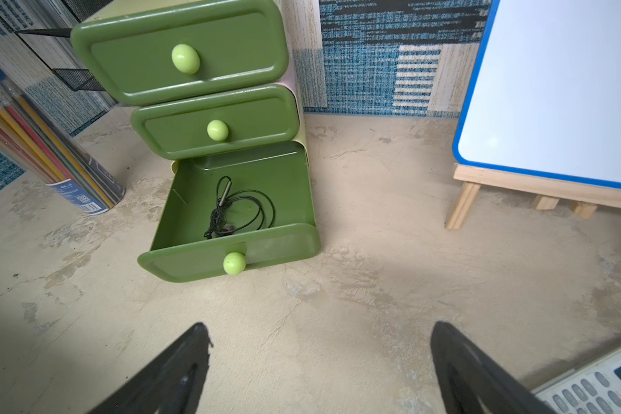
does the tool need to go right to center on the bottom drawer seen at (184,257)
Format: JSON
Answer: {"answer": false}
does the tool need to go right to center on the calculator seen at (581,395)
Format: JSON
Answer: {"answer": true}
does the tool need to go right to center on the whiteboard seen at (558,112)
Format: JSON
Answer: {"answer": true}
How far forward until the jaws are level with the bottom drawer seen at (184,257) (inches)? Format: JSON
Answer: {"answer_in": 6}
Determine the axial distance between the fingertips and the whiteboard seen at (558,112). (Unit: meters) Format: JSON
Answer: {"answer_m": 0.16}
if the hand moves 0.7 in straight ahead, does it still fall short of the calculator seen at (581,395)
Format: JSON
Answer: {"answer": true}
